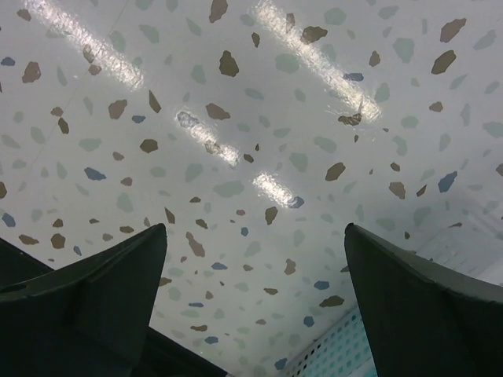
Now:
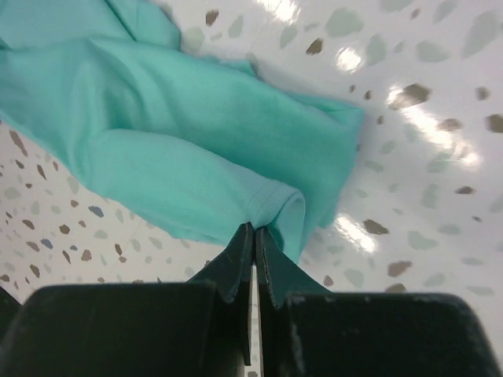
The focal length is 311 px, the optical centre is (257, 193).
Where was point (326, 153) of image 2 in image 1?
out of view
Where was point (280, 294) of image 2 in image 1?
on the gripper
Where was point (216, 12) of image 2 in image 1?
out of view
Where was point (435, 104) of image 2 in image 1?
out of view
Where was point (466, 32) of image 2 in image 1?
out of view
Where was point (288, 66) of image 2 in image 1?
out of view
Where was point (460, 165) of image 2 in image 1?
out of view
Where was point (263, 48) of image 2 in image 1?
out of view
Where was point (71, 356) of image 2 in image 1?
on the gripper
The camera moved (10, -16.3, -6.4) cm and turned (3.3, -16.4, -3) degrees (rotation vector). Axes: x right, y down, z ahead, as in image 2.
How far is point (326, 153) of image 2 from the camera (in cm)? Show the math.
Same point in image 1: out of view, so can't triangulate
Estimated depth ≈ 21.9 cm
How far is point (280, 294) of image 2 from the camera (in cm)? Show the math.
Same point in image 1: it moves with the camera, so can't triangulate
Estimated depth ≈ 7.0 cm
